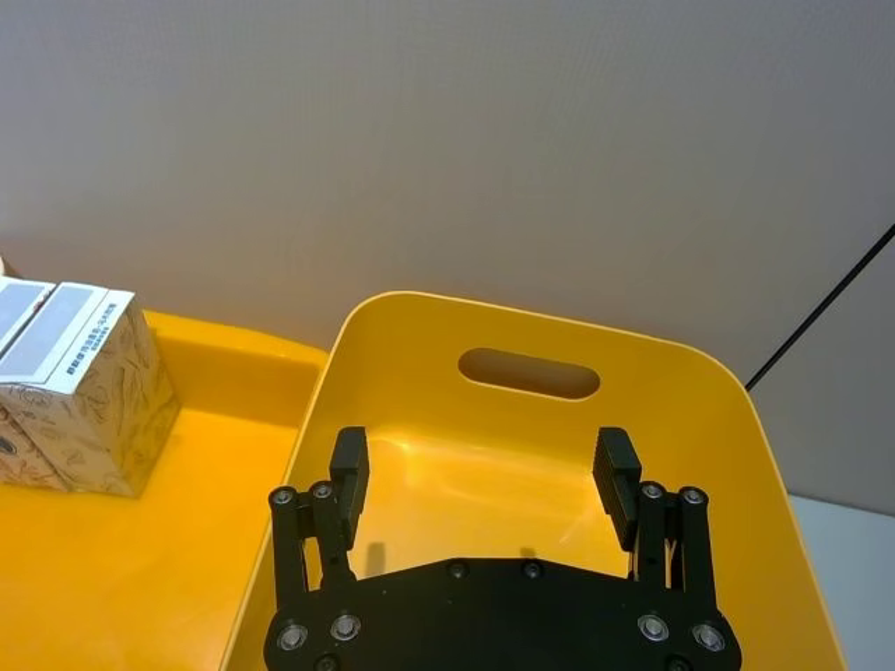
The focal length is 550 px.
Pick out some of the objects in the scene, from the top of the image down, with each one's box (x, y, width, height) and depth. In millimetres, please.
brown cardboard box: [0, 282, 179, 214], 229 mm
yellow plastic bin: [227, 292, 618, 379], 343 mm
yellow plastic bin: [0, 313, 326, 358], 273 mm

